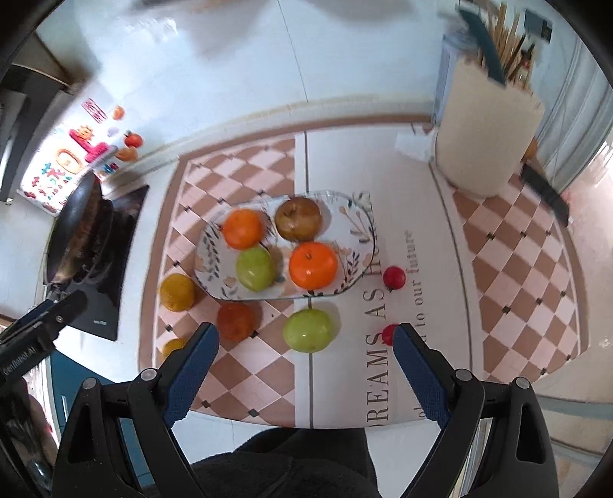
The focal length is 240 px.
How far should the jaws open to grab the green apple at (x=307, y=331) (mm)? about 59 mm
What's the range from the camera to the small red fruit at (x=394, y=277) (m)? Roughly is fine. about 0.29 m
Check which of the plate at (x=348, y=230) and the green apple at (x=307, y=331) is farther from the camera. the plate
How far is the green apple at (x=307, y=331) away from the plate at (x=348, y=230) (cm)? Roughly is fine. about 15 cm
